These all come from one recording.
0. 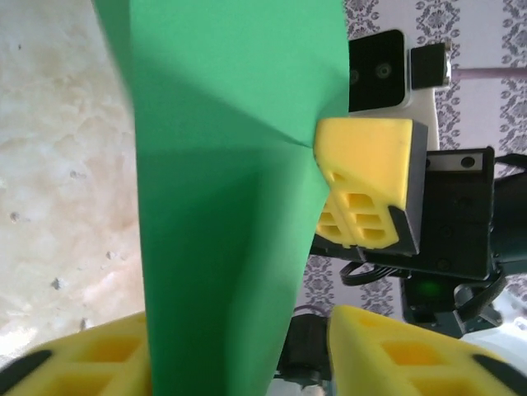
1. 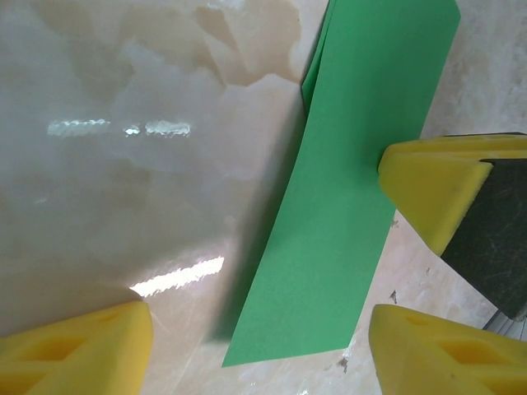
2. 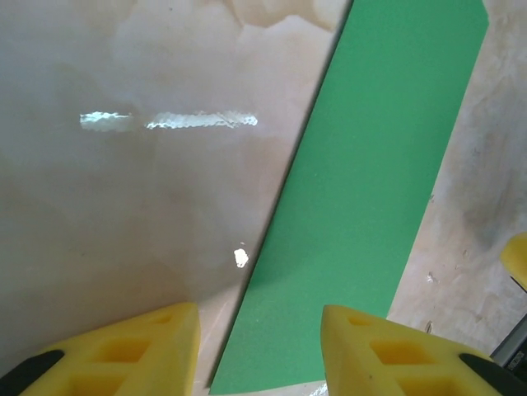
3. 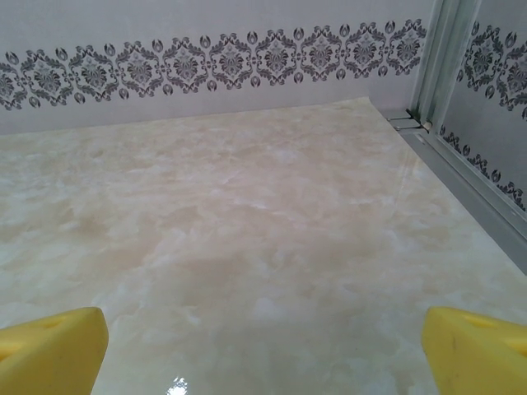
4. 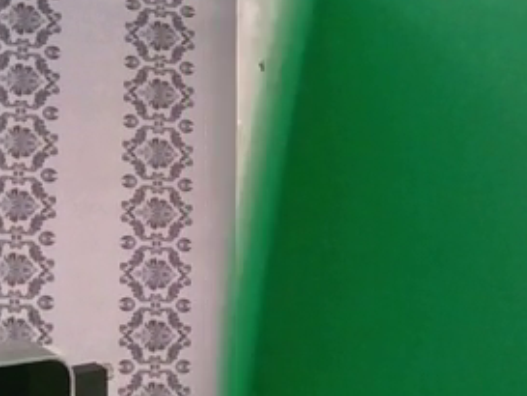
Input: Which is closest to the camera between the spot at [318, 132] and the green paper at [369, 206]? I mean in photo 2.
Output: The spot at [318, 132] is closer to the camera.
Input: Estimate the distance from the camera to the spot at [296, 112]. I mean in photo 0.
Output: Maybe 91mm.
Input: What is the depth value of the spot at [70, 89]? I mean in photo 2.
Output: I'd estimate 65mm.
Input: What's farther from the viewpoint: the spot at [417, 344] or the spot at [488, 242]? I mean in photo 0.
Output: The farther one is the spot at [488, 242].
